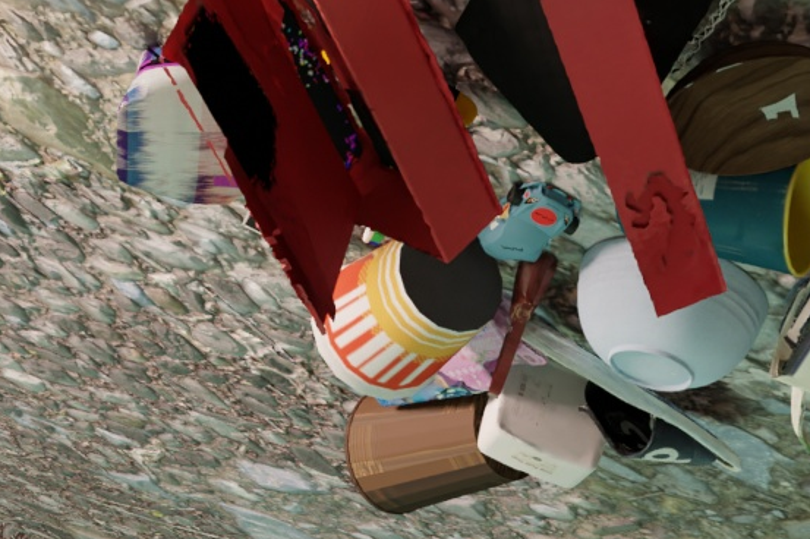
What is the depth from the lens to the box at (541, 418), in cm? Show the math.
Edges: (476, 441), (605, 441)
Physical size parallel to the image plane ≈ 11.9 cm
Apparent size = 605 − 476 = 129 px
Focal length ≈ 1340 px
Distance = focal length × physical size / apparent size = 1340 × 11.9 / 129 = 123.6 cm
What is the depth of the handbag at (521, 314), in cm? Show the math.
Edges: (549, 253), (489, 392)
Physical size parallel to the image plane ≈ 11.9 cm
Apparent size = √((549 − 489)² + (392 − 253)²) = 151 px
Distance = focal length × physical size / apparent size = 1340 × 11.9 / 151 = 105.6 cm
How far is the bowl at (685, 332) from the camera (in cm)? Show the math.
Edges: (576, 309), (768, 309)
Physical size parallel to the image plane ≈ 14.7 cm
Apparent size = 768 − 576 = 192 px
Distance = focal length × physical size / apparent size = 1340 × 14.7 / 192 = 102.6 cm
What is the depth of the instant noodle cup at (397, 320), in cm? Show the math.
Edges: (315, 329), (480, 329)
Physical size parallel to the image plane ≈ 13.3 cm
Apparent size = 480 − 315 = 165 px
Distance = focal length × physical size / apparent size = 1340 × 13.3 / 165 = 108.0 cm
